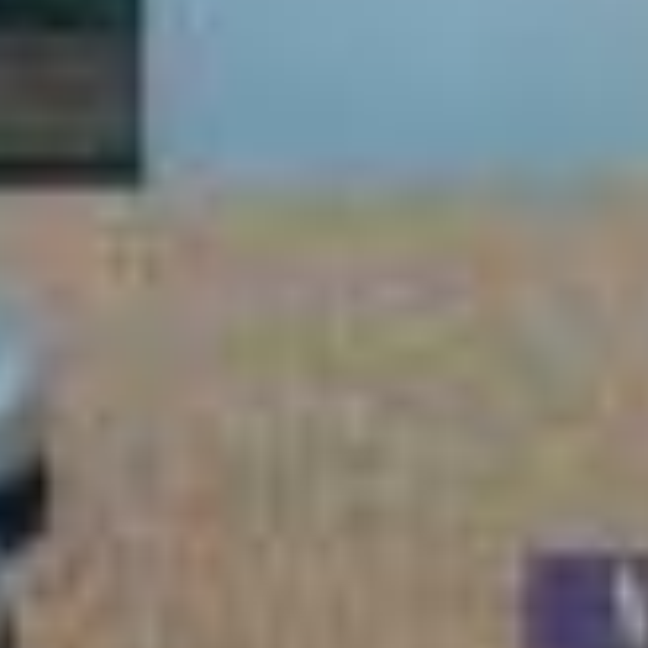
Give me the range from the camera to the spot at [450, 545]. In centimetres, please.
35.3 centimetres
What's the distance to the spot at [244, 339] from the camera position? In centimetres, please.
45.0 centimetres
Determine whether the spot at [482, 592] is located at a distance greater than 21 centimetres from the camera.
yes
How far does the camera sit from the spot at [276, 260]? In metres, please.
0.500 metres
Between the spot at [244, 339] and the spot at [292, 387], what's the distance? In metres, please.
0.032 metres
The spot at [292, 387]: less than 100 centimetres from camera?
yes
